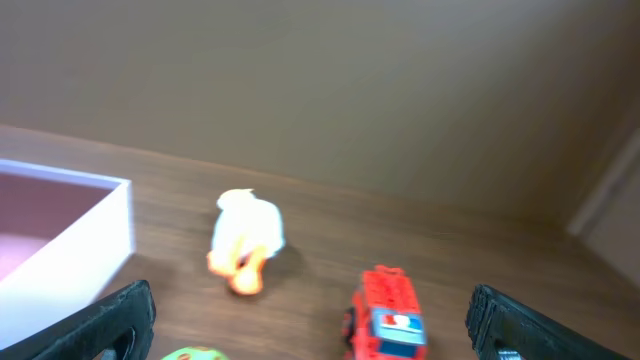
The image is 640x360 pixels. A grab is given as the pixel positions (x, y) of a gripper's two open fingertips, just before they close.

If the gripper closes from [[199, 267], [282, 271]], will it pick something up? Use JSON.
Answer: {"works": false, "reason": "off_balance"}

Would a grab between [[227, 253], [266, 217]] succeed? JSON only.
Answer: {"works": false, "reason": "slips"}

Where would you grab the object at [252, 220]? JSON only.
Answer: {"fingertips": [[209, 224], [284, 228]]}

